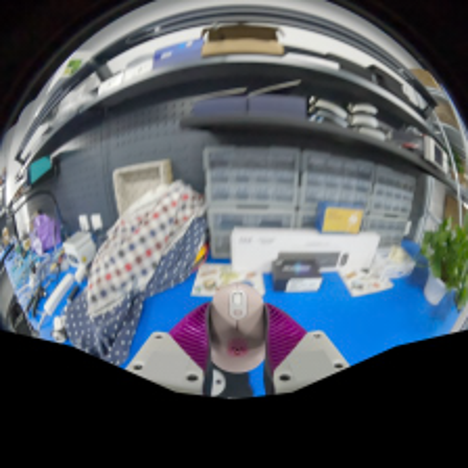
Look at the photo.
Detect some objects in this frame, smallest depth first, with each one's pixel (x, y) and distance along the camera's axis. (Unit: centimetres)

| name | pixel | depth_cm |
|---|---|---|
| navy polka dot cloth | [109, 335] | 30.6 |
| dark blue storage box | [276, 105] | 36.7 |
| dark blue storage box | [230, 105] | 38.5 |
| checkered cloth | [132, 251] | 43.3 |
| yellow blue box | [343, 218] | 48.8 |
| black small box | [289, 274] | 50.1 |
| white keyboard box | [251, 247] | 55.8 |
| beige woven basket | [130, 182] | 70.3 |

